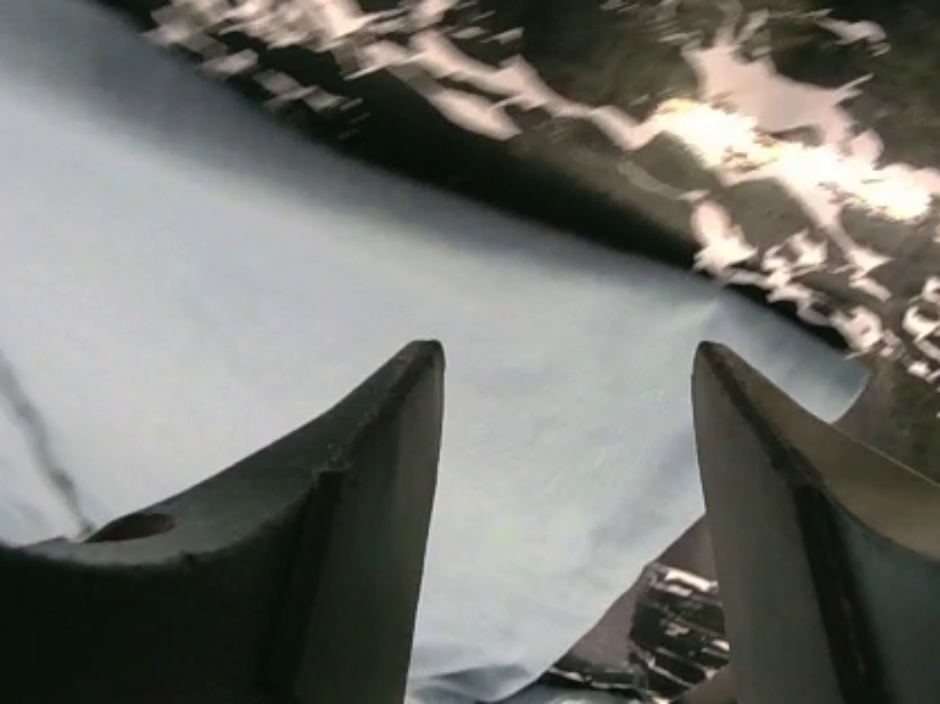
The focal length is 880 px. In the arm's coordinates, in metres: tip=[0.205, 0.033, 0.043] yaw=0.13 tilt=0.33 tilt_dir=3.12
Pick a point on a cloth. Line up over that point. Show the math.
Cloth: pixel (122, 281)
Spot straight below the gripper: (630, 210)
Gap right in the picture ~ -0.151 m
Gap up in the picture ~ -0.071 m
Picture right, in the arm's axes = (cos(yaw), sin(yaw)) = (cos(0.13), sin(0.13)) = (0.992, 0.130)
Picture up, in the arm's axes = (-sin(yaw), cos(yaw)) = (-0.130, 0.992)
Move = gap right * picture right + gap up * picture up = -0.151 * (0.992, 0.130) + (-0.071) * (-0.130, 0.992) = (-0.141, -0.090) m
Target = tip + move = (0.205, 0.033) + (-0.141, -0.090) = (0.064, -0.057) m
Distance to move = sqrt((-0.141)**2 + (-0.090)**2) = 0.167 m
Lined up before moving (within 0.02 m)? 0.167 >= 0.02, so no
